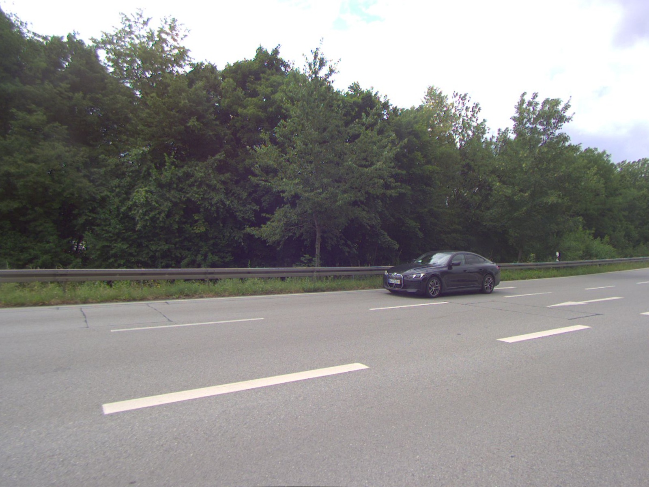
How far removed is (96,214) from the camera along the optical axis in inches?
742

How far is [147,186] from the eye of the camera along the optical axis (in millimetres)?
18596

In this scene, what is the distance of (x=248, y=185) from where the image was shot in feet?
68.9

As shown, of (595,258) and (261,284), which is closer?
(261,284)

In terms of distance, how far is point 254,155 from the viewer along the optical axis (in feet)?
55.0

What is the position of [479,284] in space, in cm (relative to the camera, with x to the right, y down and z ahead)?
(537, 136, 1424)

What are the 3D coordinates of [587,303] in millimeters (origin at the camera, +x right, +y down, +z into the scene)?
(7138, 1575, 11305)

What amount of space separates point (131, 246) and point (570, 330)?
59.7ft

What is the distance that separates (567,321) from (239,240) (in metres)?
19.2

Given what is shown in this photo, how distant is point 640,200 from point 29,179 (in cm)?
6179

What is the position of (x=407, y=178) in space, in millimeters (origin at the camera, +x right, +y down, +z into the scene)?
(5212, -3967, 25788)

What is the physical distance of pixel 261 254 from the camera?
23.9m

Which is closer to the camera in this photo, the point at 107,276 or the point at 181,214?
the point at 107,276

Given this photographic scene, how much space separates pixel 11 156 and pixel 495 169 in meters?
32.9

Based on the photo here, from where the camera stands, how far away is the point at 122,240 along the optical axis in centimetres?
1889

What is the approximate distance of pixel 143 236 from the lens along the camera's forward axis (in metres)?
19.9

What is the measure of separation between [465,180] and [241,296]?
28008 mm

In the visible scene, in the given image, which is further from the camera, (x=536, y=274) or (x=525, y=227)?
(x=525, y=227)

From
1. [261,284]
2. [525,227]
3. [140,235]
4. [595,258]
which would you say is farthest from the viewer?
[595,258]

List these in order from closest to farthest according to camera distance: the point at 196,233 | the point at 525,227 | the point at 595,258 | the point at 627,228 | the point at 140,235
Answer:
the point at 140,235, the point at 196,233, the point at 525,227, the point at 595,258, the point at 627,228

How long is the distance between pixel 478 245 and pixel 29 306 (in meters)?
32.9

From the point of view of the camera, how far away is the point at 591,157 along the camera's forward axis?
44.3 metres

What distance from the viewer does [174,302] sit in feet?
31.7
